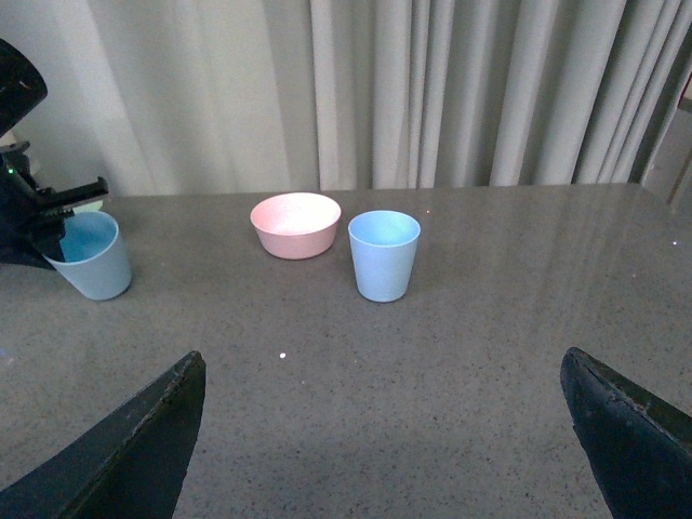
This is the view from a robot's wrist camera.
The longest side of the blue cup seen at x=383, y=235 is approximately 10.5 cm.
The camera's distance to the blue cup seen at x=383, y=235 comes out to 50.7 cm.
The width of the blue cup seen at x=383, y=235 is 6.6 cm.
